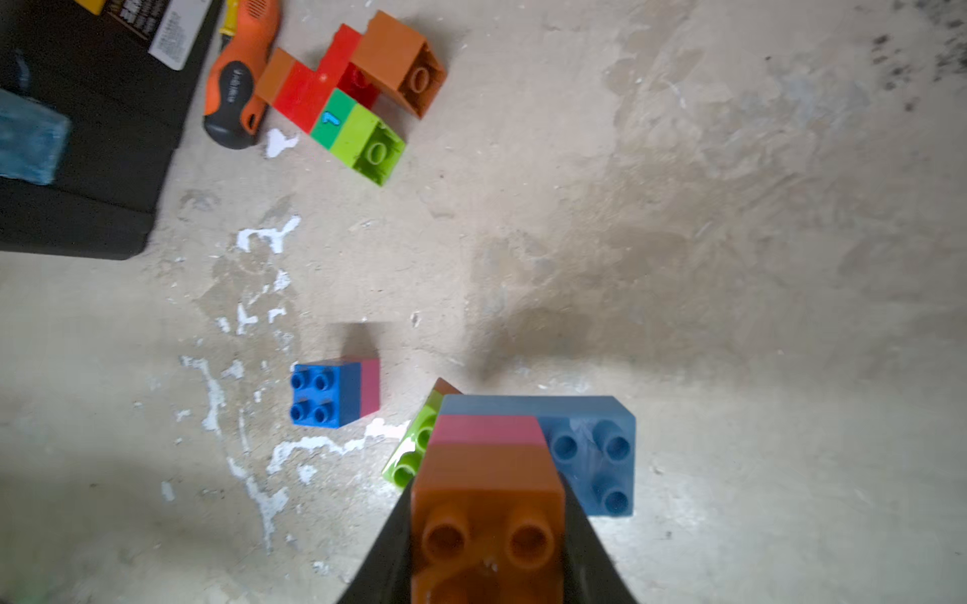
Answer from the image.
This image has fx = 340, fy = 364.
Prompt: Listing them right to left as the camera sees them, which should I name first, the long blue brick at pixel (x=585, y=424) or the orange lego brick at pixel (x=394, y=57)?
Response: the long blue brick

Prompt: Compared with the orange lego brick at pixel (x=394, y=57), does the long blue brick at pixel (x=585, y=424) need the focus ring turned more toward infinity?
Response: no

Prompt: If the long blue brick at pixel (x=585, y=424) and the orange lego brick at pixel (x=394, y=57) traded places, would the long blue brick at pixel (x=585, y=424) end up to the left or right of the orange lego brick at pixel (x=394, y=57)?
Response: left

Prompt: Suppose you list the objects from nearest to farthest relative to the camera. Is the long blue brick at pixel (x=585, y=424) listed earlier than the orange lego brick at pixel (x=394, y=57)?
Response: yes

